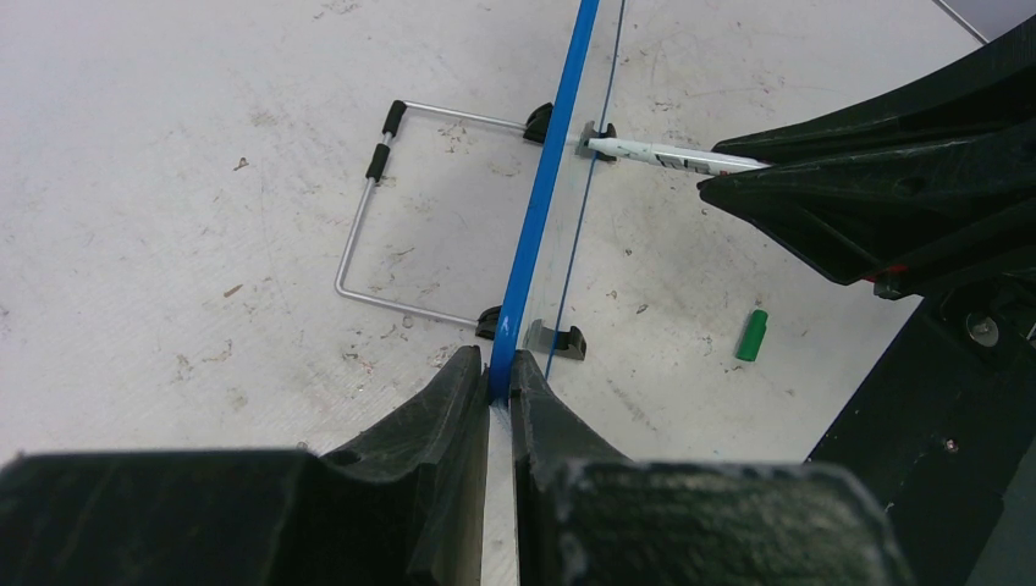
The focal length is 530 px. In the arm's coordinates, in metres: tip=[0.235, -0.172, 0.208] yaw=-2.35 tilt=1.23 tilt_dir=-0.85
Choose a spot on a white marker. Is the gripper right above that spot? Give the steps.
White marker: at (699, 161)
Where the gripper would land: (496, 359)
Error right in the picture ≈ 0.098 m
Error up in the picture ≈ 0.106 m
Picture right, in the arm's axes = (cos(yaw), sin(yaw)) = (cos(-2.35), sin(-2.35)) = (-0.703, -0.711)
Picture up, in the arm's axes = (-sin(yaw), cos(yaw)) = (0.711, -0.703)
Move = error right · picture right + error up · picture up = 0.098 · (-0.703, -0.711) + 0.106 · (0.711, -0.703) = (0.006, -0.144) m
Target = tip + move = (0.235, -0.172) + (0.006, -0.144) = (0.241, -0.316) m
Distance to move = √(0.006² + (-0.144)²) = 0.144 m
Lined up (within 0.02 m)? 0.144 ≥ 0.02, so no
